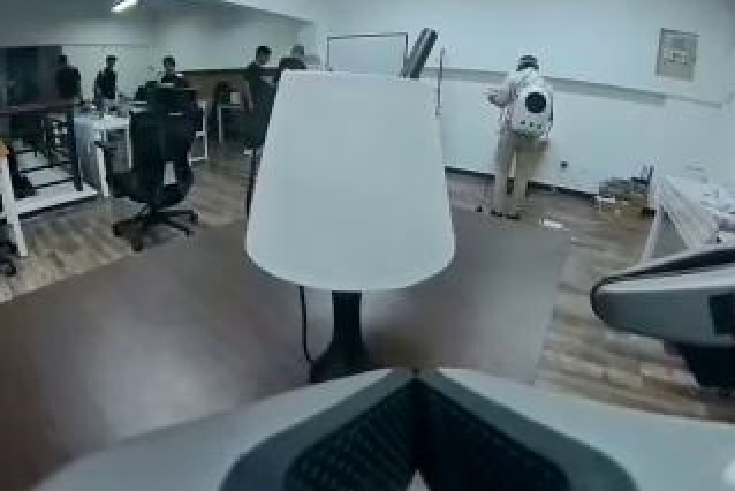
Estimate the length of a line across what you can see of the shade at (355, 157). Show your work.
Actual size ≈ 16.4 cm
Edges: (346, 288), (362, 77)
Size in pixels = √((362 - 346)² + (288 - 77)²) = 212 px
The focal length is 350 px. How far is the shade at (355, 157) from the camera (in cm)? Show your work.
Distance from the camera = focal length × actual size / size in pixels = 350 × 16.4 / 212 = 27.1 cm
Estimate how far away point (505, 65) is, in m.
3.87
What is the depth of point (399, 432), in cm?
9.2
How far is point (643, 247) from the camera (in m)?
2.70
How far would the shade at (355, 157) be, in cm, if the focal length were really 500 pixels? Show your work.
Distance from the camera = focal length × actual size / size in pixels = 500 × 16.4 / 212 = 38.7 cm
